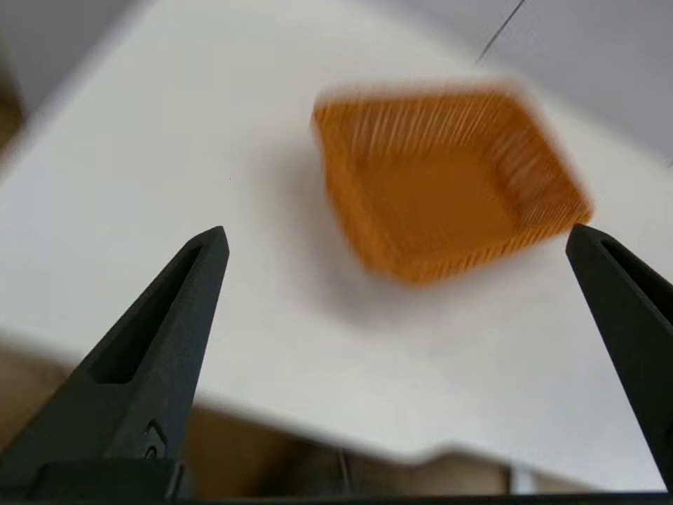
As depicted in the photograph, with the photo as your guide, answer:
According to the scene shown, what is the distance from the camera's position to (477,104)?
1.591 feet

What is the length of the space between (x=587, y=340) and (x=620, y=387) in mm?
69

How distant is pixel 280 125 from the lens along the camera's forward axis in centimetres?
45.6

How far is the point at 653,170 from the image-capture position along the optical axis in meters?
0.694

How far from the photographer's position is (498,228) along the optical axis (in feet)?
1.680

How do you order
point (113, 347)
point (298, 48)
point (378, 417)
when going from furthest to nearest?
point (298, 48) → point (378, 417) → point (113, 347)

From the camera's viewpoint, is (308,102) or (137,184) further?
(308,102)

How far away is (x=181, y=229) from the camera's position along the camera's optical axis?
1.256ft

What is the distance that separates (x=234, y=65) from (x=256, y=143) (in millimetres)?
89

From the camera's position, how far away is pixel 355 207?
38.0 cm

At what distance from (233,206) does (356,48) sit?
10.36 inches

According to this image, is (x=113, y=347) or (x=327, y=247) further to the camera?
(x=327, y=247)

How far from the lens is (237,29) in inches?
18.82

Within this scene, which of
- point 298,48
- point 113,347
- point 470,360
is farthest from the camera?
point 298,48

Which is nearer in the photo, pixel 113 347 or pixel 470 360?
pixel 113 347

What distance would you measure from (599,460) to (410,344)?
0.843 ft

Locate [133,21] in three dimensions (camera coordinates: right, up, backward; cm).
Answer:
(-18.7, 21.5, -43.6)

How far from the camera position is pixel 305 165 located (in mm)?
450

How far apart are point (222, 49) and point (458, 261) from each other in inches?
12.33

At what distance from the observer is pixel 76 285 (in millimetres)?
341

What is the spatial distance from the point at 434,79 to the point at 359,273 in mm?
293

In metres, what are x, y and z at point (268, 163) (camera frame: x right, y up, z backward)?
(-0.063, 0.085, -0.436)

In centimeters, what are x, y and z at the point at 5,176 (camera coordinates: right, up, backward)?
(-24.3, 5.6, -35.1)
